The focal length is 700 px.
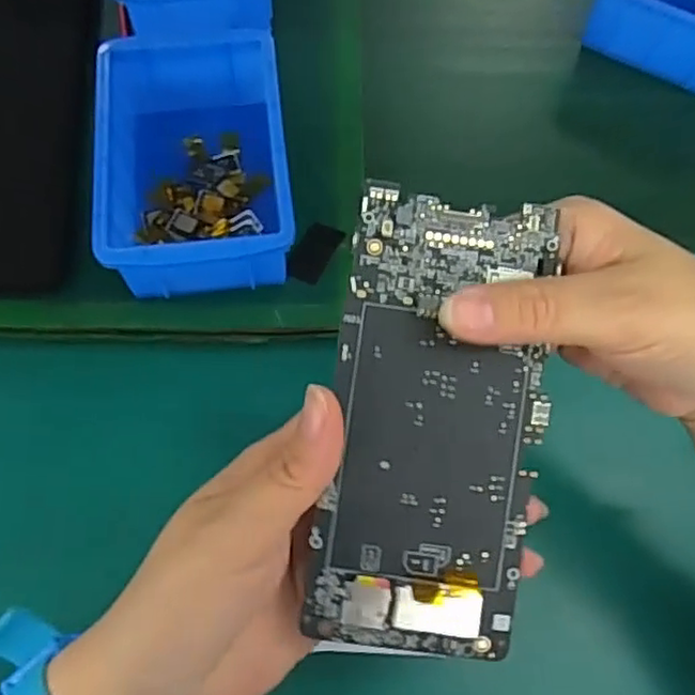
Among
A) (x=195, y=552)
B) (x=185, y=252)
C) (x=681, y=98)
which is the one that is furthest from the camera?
(x=681, y=98)

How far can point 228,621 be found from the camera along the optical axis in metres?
0.23

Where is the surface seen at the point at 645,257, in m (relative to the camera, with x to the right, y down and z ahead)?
(0.101, -0.031, 0.238)

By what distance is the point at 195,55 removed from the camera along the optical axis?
40.4cm

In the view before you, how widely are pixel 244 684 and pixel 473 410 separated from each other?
12.3 cm

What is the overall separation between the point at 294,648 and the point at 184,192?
0.863ft

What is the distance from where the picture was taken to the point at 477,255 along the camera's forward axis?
0.797 ft

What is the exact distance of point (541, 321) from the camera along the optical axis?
0.23 meters

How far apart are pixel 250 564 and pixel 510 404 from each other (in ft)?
0.33

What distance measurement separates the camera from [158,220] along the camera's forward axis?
1.316 ft

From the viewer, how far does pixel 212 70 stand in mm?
412

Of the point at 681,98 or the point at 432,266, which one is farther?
the point at 681,98

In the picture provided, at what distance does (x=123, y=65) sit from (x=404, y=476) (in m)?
0.29

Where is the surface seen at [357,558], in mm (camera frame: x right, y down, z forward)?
(3, 72, 239)

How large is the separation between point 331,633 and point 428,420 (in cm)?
7.9

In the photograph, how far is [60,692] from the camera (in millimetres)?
229

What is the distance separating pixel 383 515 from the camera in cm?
24.0

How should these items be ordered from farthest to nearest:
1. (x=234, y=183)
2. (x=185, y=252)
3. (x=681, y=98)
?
(x=681, y=98) > (x=234, y=183) > (x=185, y=252)

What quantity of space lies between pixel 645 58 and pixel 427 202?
346mm

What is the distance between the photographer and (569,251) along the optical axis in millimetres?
244

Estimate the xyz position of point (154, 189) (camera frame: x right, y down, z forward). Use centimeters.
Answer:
(-11.3, -9.3, 41.3)

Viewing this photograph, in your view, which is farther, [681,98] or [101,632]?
[681,98]

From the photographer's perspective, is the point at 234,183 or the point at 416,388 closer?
the point at 416,388
